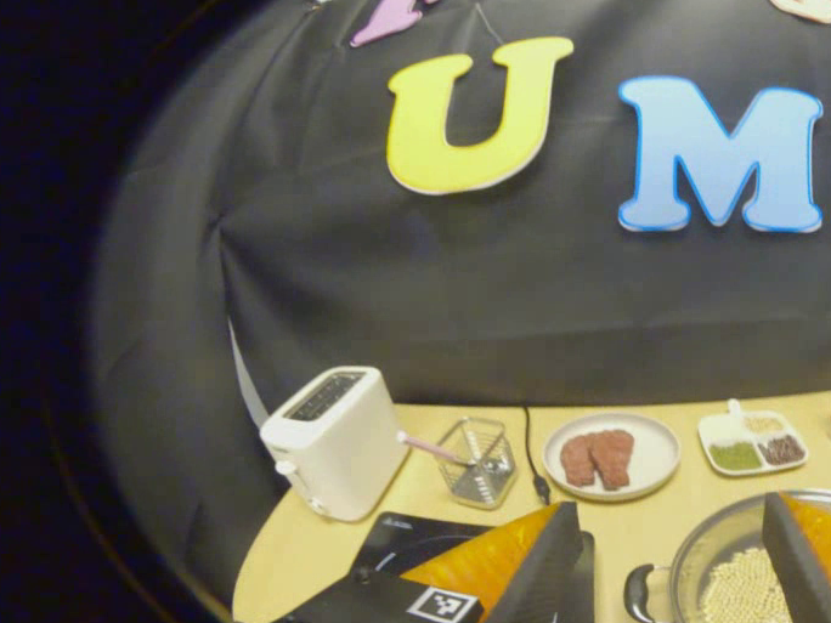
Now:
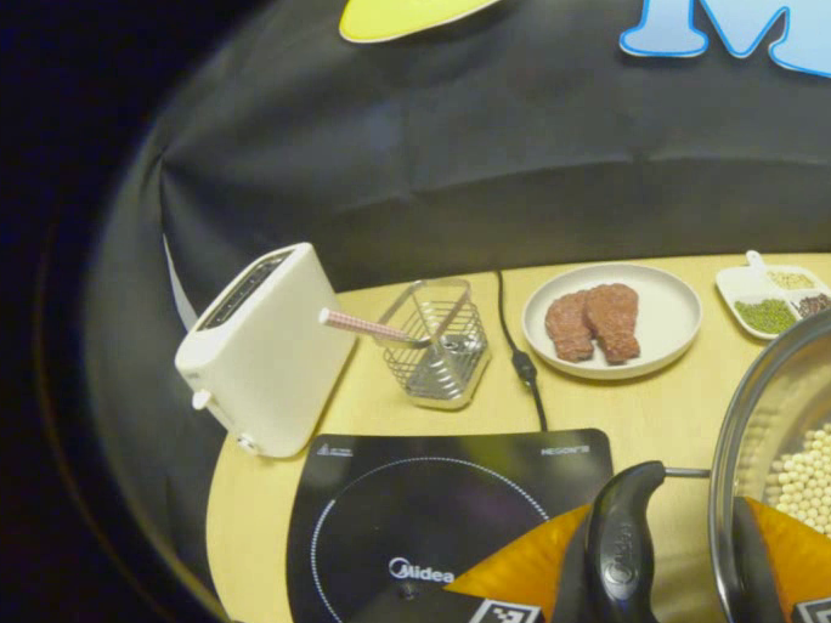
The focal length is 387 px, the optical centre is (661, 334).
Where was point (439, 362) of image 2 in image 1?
[479, 477]
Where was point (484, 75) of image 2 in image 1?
[515, 251]
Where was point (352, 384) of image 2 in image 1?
[407, 480]
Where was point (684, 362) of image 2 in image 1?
[662, 491]
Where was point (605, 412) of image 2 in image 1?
[598, 522]
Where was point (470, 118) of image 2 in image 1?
[506, 286]
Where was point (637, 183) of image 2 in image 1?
[637, 345]
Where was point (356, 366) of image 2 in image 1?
[410, 467]
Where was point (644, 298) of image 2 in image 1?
[638, 442]
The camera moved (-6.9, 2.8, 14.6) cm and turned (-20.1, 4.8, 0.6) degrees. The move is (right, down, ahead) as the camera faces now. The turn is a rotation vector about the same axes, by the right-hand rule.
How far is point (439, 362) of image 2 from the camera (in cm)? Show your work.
Same point in image 1: (479, 477)
Lens distortion: too large to triangulate
Depth ≈ 33.3 cm
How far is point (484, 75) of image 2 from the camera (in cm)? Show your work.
Same point in image 1: (515, 251)
Lens distortion: too large to triangulate
Depth ≈ 36.6 cm
